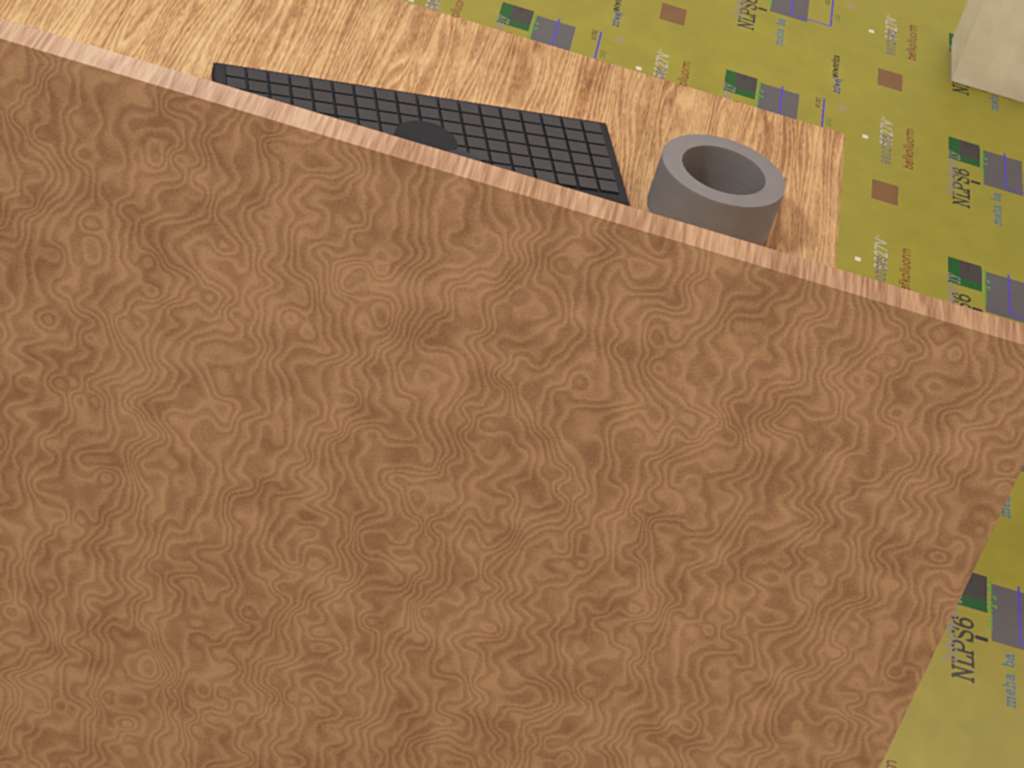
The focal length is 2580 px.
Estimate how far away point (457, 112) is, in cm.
226.1
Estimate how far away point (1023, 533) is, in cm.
325.2
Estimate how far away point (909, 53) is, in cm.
425.5
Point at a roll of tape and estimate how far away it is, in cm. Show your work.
Position in the image: (717, 187)
Edges: (657, 166), (779, 202)
Apparent size = √((779 - 657)² + (202 - 166)²) = 127 px
Real size ≈ 10.9 cm
Depth = focal length × real size / apparent size = 2580 × 10.9 / 127 = 221.4 cm
